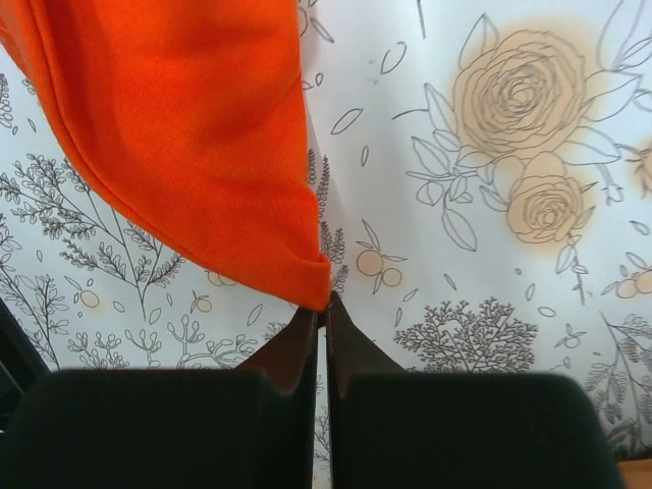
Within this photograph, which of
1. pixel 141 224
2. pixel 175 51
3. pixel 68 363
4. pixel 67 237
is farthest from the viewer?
pixel 68 363

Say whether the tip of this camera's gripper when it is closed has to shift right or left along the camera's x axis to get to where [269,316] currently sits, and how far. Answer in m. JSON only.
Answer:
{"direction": "left", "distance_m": 0.024}

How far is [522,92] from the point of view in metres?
0.128

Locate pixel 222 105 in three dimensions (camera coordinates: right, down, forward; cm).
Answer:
(-3.4, -4.7, 13.0)

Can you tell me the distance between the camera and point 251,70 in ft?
0.412

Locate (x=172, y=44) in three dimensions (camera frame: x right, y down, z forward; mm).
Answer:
(-48, -65, 125)

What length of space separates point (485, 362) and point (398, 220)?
78 mm

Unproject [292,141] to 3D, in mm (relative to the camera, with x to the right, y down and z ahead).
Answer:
(-11, -37, 136)

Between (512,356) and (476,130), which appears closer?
(476,130)

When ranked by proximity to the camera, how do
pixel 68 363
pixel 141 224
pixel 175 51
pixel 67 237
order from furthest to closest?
pixel 68 363
pixel 67 237
pixel 141 224
pixel 175 51

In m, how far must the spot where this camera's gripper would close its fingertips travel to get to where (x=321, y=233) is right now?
0.026

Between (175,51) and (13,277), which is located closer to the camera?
(175,51)

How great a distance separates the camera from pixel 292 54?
0.412ft

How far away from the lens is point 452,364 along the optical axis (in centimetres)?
17.8

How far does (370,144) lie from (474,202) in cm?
4.4

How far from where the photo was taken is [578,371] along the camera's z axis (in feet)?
0.568

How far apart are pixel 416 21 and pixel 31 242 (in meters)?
0.178

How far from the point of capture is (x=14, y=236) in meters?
0.172

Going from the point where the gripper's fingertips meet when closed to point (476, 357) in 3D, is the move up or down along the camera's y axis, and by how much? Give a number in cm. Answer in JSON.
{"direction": "down", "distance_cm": 2.8}

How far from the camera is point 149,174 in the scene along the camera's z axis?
0.142 m

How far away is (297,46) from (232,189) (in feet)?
0.170

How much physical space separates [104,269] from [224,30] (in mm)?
114

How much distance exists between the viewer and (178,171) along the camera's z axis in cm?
14.1

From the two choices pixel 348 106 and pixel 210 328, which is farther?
pixel 210 328

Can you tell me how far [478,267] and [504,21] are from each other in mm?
85

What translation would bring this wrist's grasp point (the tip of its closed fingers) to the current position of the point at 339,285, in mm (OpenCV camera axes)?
(7, -4, 18)

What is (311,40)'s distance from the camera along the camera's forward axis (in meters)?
0.128
